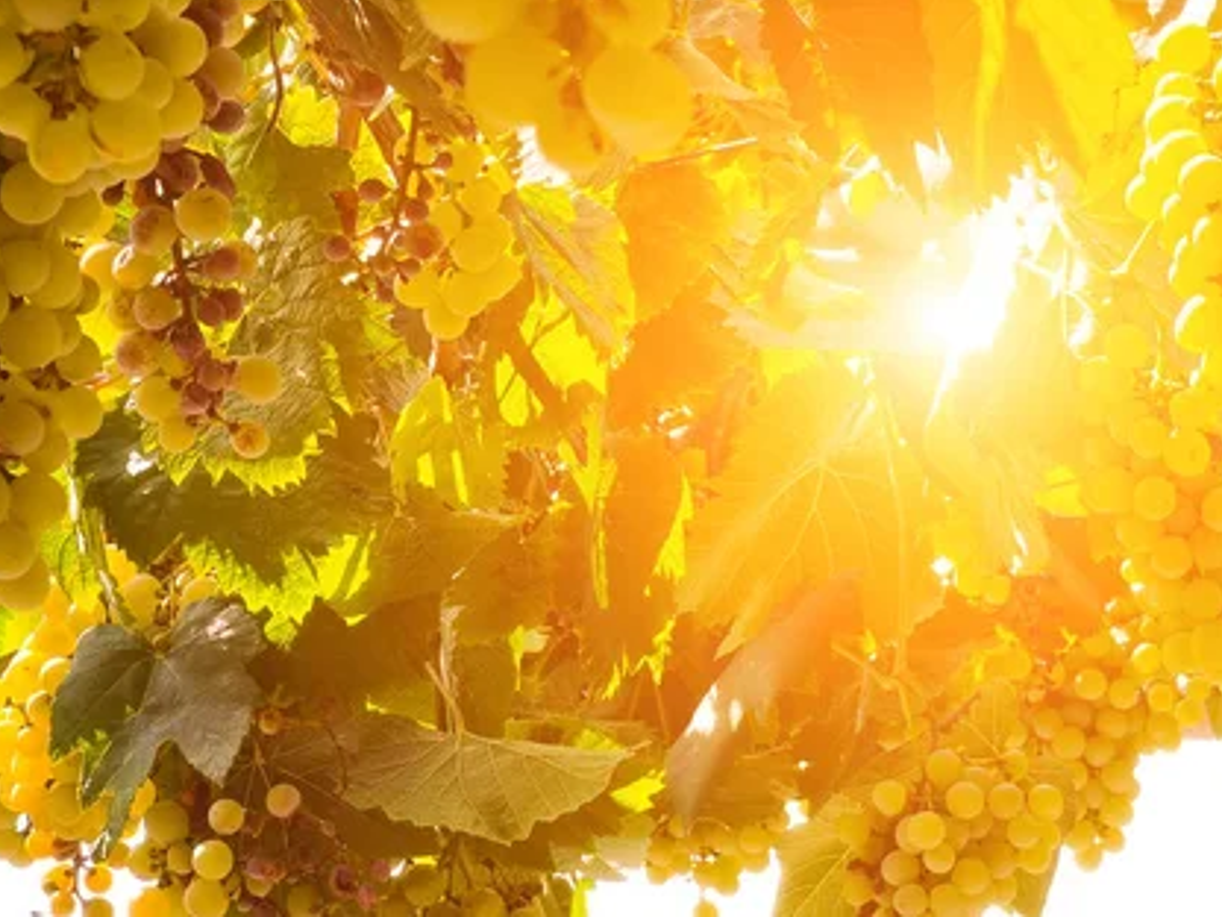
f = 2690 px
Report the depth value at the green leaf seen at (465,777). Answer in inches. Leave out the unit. 37.9
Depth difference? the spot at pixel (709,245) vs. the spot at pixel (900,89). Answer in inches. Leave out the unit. 8.6
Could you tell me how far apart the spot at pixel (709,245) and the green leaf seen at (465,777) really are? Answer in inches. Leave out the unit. 8.6
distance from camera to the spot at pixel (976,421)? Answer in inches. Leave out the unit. 31.6
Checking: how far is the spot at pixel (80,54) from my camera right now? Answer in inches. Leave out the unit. 21.6
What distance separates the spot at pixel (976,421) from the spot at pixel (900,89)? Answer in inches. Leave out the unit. 6.3
